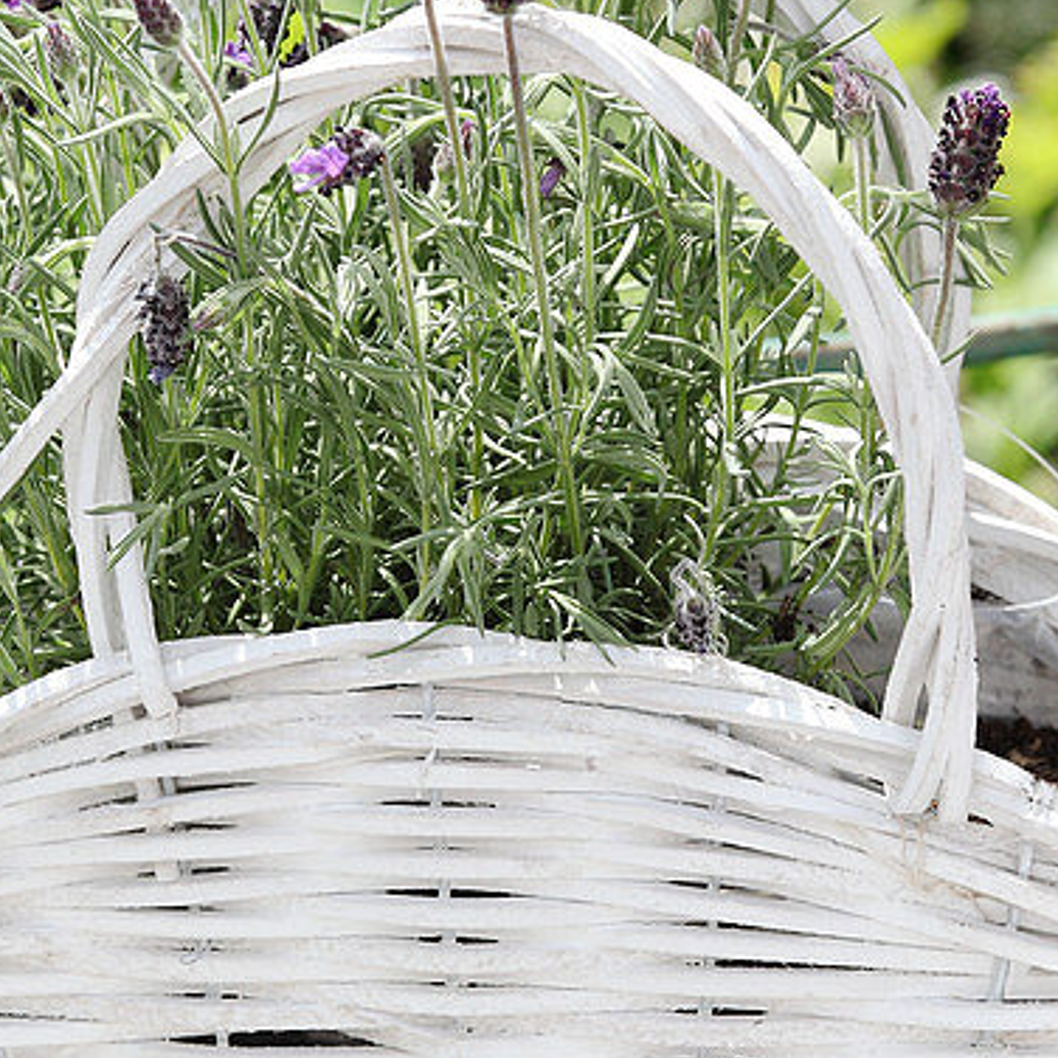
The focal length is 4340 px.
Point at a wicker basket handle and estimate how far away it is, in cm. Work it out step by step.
Location: (668, 108)
Opposite edges: (83, 285), (955, 415)
Apparent span = sqrt((955 - 83)^2 + (415 - 285)^2) = 882 px
Real span ≈ 17.0 cm
Distance from the camera = focal length * real span / apparent span = 4340 * 17.0 / 882 = 83.7 cm
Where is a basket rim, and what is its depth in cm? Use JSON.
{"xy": [749, 696], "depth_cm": 84.2}
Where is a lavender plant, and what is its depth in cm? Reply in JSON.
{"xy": [305, 305], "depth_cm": 88.9}
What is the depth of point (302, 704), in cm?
85.5
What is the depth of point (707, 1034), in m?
0.859
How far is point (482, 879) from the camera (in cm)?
85.7
